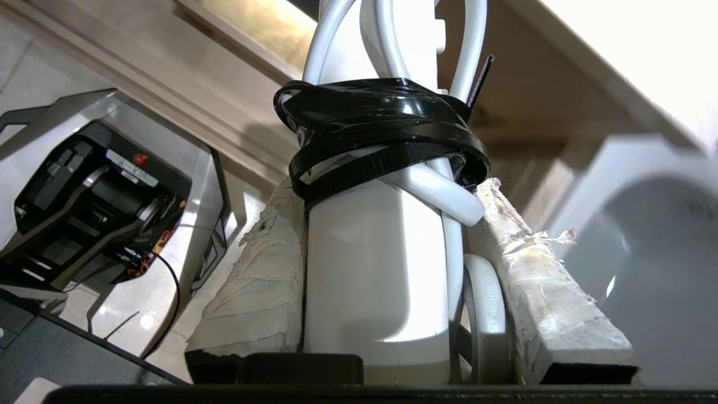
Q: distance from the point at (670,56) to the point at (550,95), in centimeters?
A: The distance is about 12.9 cm.
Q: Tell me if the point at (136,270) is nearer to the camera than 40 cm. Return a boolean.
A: false
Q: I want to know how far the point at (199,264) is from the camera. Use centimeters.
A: Its depth is about 100.8 cm.
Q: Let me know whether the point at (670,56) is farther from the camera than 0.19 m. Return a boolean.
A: true
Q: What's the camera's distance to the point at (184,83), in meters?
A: 0.798 m from the camera.
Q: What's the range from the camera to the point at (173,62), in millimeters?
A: 787 mm.
